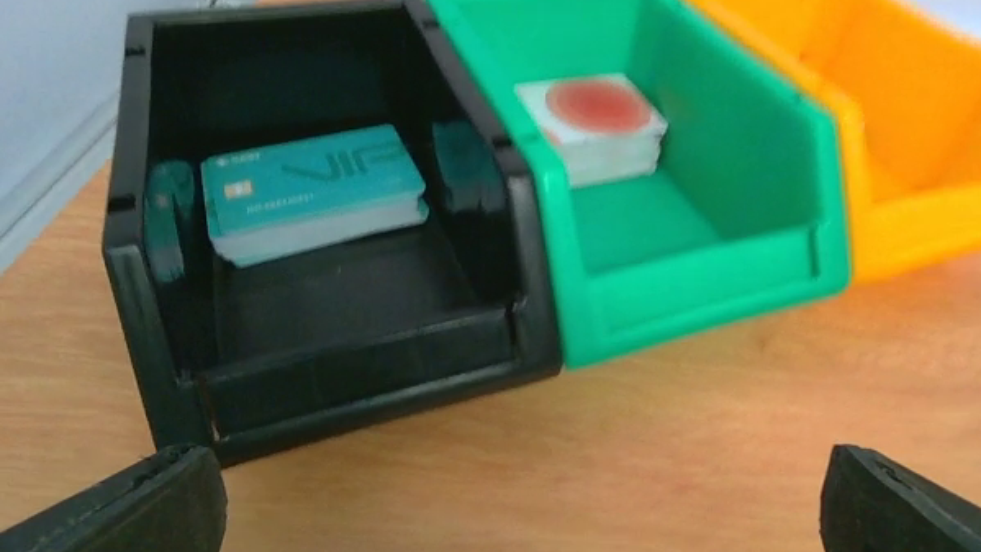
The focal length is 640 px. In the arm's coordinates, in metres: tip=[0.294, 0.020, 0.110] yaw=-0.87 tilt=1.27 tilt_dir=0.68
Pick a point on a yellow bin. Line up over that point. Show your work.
Yellow bin: pixel (940, 115)
Going straight down, the gripper lands: below the image
Offset right in the image ≈ 0.205 m
Offset up in the image ≈ 0.232 m
Image right, in the arm's axes = (cos(yaw), sin(yaw)) = (cos(-0.87), sin(-0.87)) = (0.645, -0.764)
Image up, in the arm's axes = (-sin(yaw), cos(yaw)) = (0.764, 0.645)
Move = offset right × image right + offset up × image up = 0.205 × (0.645, -0.764) + 0.232 × (0.764, 0.645) = (0.309, -0.007) m
Target = tip + move = (0.294, 0.020) + (0.309, -0.007) = (0.603, 0.013) m
Distance to move = √(0.309² + (-0.007)²) = 0.309 m
Lined up to begin with (within 0.02 m)? 0.309 ≥ 0.02, so no
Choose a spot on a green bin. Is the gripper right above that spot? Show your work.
Green bin: pixel (631, 251)
Going straight down, the gripper lands: below the image
Offset right in the image ≈ 0.053 m
Offset up in the image ≈ 0.166 m
Image right, in the arm's axes = (cos(yaw), sin(yaw)) = (cos(-0.87), sin(-0.87)) = (0.645, -0.764)
Image up, in the arm's axes = (-sin(yaw), cos(yaw)) = (0.764, 0.645)
Move = offset right × image right + offset up × image up = 0.053 × (0.645, -0.764) + 0.166 × (0.764, 0.645) = (0.161, 0.067) m
Target = tip + move = (0.294, 0.020) + (0.161, 0.067) = (0.455, 0.087) m
Distance to move = √(0.161² + 0.067²) = 0.174 m
Lined up (within 0.02 m)? 0.174 ≥ 0.02, so no
